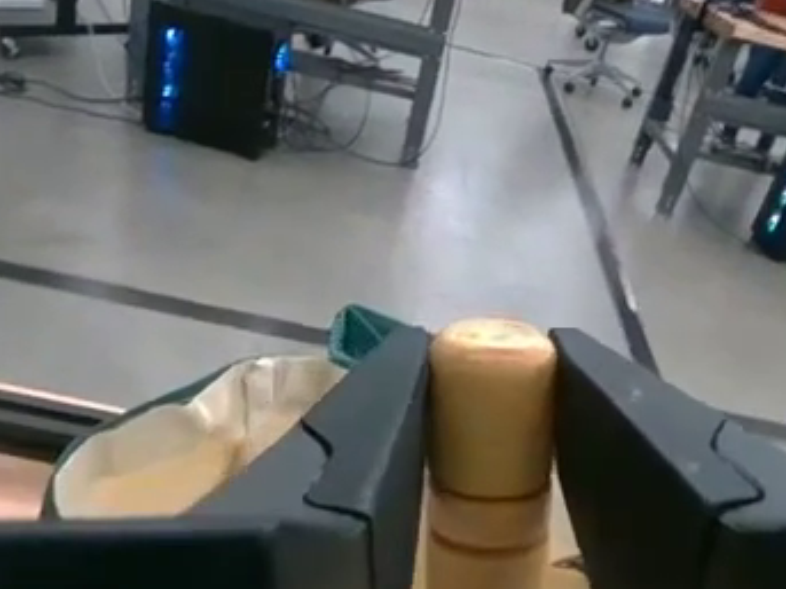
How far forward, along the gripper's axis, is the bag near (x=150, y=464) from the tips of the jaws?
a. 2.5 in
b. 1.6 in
a
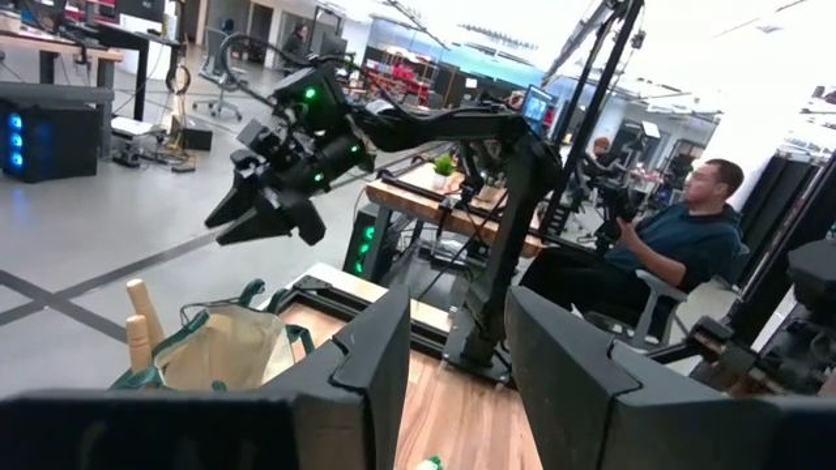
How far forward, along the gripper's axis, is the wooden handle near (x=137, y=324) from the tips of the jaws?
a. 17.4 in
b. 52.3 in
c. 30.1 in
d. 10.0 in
d
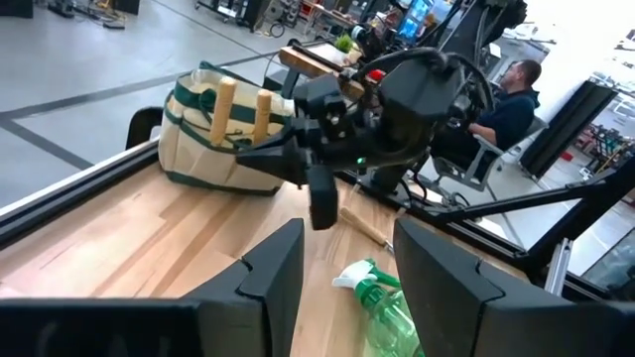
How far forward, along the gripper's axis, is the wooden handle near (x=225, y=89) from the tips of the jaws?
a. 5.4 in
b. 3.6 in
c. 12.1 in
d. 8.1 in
c
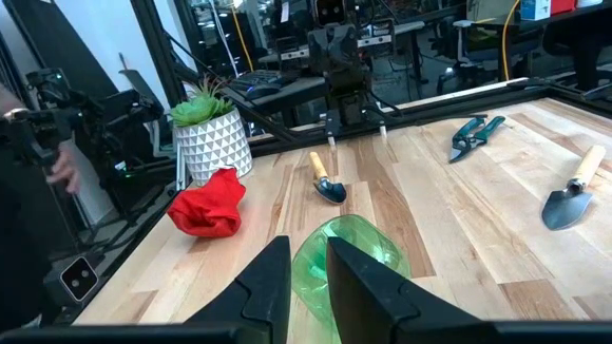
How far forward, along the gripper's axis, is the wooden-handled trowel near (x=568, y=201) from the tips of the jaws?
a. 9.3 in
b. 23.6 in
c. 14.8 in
a
